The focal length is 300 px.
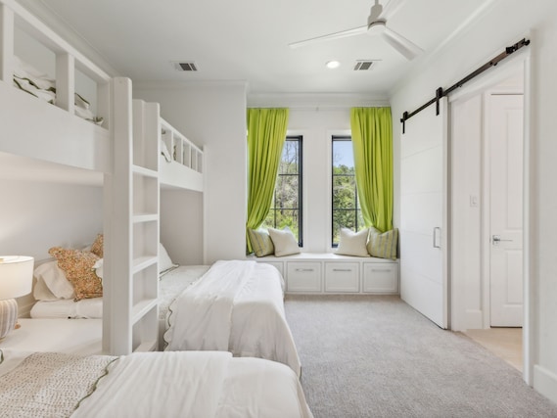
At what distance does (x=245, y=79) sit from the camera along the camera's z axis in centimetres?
380

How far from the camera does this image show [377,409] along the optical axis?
1.74 m

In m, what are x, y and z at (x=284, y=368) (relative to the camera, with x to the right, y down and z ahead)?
(0.02, 0.65, 1.25)

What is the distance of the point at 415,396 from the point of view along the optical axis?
187 cm

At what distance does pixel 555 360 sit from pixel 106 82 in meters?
2.95

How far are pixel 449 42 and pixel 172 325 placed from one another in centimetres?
339

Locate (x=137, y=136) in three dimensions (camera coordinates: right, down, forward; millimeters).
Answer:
(-820, -420, 1728)

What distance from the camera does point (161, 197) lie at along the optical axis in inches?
152

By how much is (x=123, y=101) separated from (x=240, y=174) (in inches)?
96.0

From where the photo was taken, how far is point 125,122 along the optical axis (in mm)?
1478

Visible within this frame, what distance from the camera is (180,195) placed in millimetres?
3913

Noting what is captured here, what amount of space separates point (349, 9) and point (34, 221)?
2.92 m

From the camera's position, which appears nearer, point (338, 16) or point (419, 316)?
point (338, 16)

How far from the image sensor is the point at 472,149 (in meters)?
3.00

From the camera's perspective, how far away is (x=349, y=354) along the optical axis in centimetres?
240

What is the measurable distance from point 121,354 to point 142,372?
459 millimetres

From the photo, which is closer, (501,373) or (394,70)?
(501,373)

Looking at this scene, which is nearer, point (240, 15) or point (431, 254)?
point (240, 15)

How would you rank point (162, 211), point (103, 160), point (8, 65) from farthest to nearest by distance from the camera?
1. point (162, 211)
2. point (103, 160)
3. point (8, 65)

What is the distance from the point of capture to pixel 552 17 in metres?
1.88

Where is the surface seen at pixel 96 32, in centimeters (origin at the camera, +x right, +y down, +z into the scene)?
(-167, -162, 271)

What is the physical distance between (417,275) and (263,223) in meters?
2.10

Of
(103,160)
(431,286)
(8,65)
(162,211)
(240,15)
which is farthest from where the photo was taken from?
(162,211)
